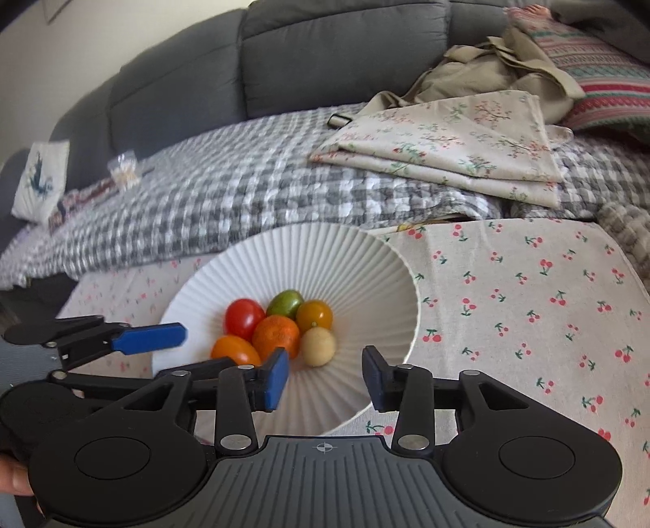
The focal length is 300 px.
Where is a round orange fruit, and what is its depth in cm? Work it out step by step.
Location: (276, 334)
Edge pixels: (251, 341), (301, 334)
Span in the image = sqrt((301 - 251)**2 + (341 - 334)**2) = 50 px
True span ~ 3.8 cm
Depth = focal length * true span / span in the image = 300 * 3.8 / 50 = 22.8 cm
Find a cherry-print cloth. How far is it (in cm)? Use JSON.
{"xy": [528, 308], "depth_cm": 20.6}
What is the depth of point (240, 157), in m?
0.451
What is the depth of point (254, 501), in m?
0.040
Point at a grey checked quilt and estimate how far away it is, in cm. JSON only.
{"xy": [252, 195], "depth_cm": 36.7}
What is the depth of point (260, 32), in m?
0.647
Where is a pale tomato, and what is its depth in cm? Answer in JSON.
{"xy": [318, 347], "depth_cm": 20.7}
